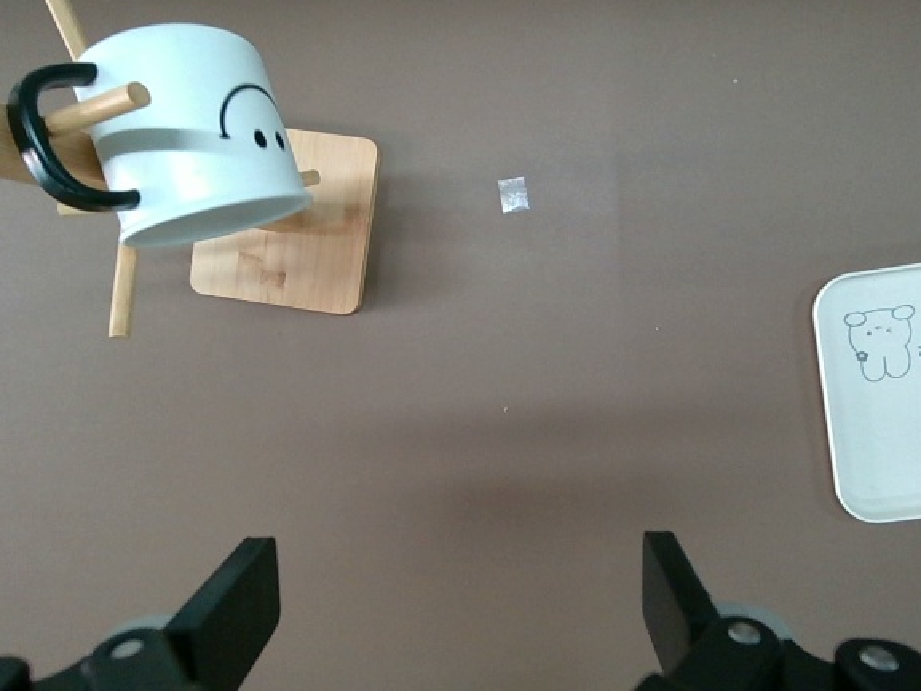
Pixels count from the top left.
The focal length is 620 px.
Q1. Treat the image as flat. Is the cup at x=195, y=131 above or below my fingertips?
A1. Above.

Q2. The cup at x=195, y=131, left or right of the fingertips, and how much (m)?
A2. left 0.13

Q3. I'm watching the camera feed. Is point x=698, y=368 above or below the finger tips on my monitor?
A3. Above.

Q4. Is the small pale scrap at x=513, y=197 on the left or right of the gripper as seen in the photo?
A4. right

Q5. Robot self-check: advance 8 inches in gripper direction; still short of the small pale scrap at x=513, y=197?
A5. Yes.

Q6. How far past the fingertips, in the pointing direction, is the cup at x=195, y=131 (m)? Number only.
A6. 0.13

